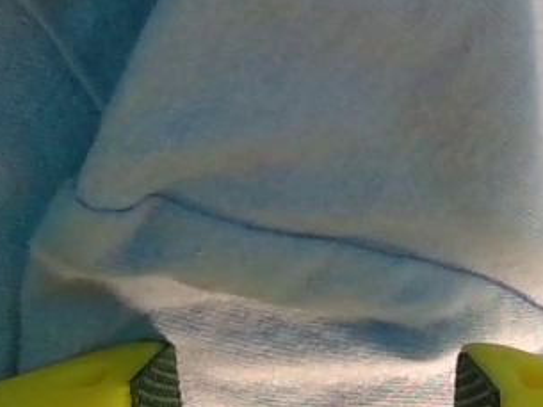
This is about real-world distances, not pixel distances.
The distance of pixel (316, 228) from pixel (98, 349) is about 31 millimetres.
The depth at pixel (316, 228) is 93 millimetres.
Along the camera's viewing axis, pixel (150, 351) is 87 millimetres out.
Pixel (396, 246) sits 99 millimetres from the camera.
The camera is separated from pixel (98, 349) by 89 millimetres.
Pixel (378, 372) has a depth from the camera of 107 millimetres.
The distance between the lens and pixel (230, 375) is 99 millimetres.
